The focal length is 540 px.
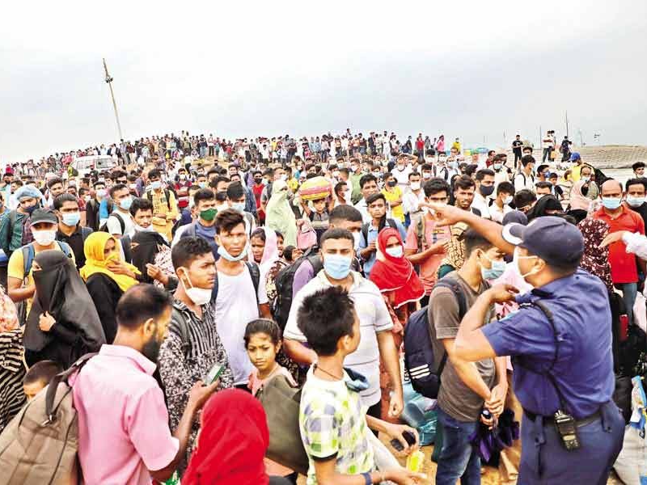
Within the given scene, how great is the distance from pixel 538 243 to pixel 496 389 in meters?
1.14

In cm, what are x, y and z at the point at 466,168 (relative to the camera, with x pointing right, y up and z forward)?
(285, 148, 1080)

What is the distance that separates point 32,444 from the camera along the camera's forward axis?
1.92 metres

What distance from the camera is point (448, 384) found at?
10.2ft

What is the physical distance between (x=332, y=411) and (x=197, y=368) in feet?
3.35

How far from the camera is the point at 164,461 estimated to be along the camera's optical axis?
2.11 metres

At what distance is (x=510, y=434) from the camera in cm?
337

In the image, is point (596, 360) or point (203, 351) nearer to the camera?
point (596, 360)

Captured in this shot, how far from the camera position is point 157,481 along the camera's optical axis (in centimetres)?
259

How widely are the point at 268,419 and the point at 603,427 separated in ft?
4.88

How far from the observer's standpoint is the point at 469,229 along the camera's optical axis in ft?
10.3

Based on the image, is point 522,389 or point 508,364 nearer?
point 522,389

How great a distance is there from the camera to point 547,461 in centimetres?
246

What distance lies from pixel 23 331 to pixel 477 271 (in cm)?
328

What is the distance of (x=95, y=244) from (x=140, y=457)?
2.48 metres

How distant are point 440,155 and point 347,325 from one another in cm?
2122

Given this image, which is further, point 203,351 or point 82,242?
point 82,242

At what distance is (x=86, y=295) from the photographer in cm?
379

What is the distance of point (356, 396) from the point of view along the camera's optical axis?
2.37 meters

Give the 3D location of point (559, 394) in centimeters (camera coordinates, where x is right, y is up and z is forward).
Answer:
(102, -66, 236)

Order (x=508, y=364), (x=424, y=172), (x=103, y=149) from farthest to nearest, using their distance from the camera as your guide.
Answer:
(x=103, y=149) → (x=424, y=172) → (x=508, y=364)

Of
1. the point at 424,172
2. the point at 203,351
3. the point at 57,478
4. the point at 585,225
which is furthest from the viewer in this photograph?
the point at 424,172

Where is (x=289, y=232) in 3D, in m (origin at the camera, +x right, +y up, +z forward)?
(-0.46, 0.14, 7.20)
